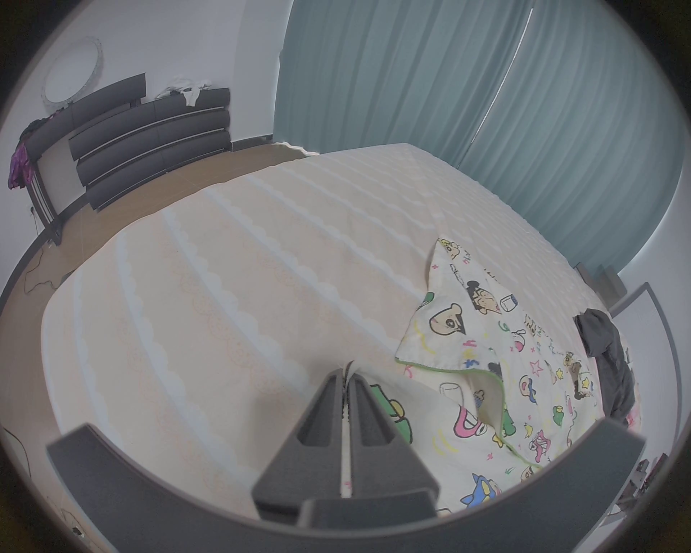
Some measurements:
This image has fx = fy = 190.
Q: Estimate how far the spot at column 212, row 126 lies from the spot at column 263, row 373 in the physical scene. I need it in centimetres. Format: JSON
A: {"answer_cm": 181.5}
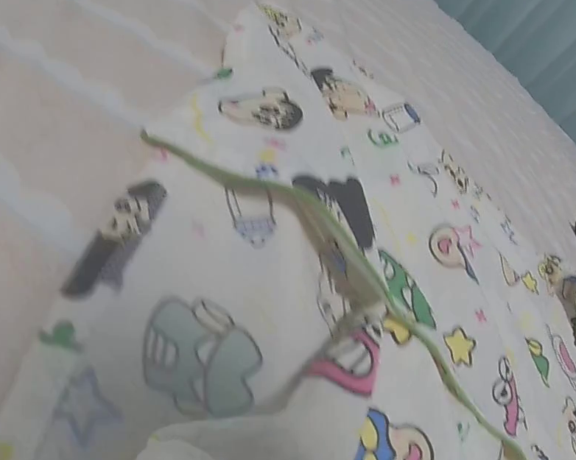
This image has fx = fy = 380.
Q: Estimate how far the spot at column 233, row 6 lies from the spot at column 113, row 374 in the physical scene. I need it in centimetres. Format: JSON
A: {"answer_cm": 32.2}
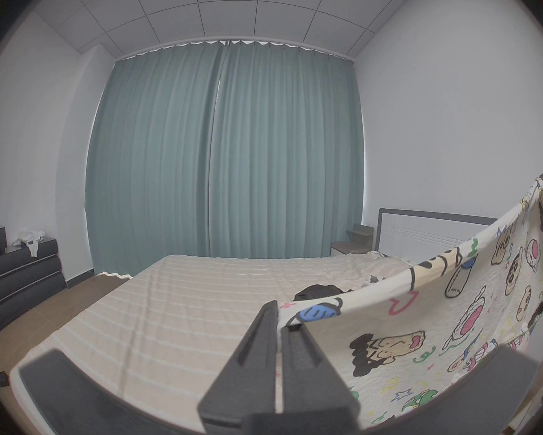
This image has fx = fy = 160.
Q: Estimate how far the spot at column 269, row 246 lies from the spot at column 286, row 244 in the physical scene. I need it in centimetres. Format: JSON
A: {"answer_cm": 17.6}
